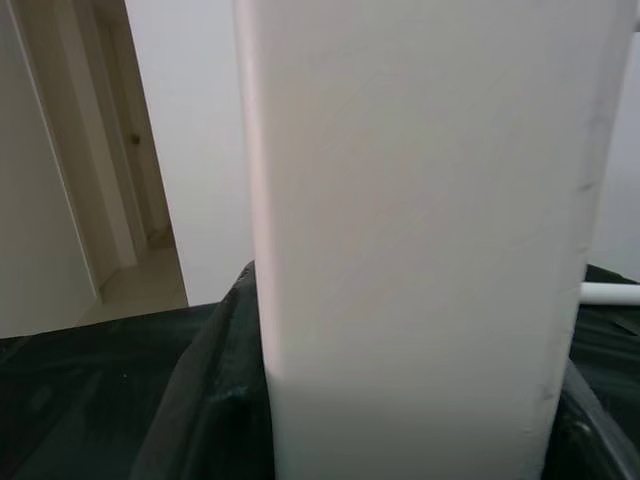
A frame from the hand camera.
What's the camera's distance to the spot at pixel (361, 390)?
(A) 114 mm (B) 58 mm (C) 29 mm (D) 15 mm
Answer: (B) 58 mm
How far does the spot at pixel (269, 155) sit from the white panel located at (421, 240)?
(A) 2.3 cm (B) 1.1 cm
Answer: (A) 2.3 cm
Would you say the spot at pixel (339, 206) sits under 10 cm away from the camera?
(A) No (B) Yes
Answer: (B) Yes
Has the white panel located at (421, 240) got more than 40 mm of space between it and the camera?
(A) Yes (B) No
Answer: (A) Yes
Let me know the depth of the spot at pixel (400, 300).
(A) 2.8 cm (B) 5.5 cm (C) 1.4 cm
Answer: (B) 5.5 cm
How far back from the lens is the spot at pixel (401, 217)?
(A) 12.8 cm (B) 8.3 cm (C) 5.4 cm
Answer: (C) 5.4 cm
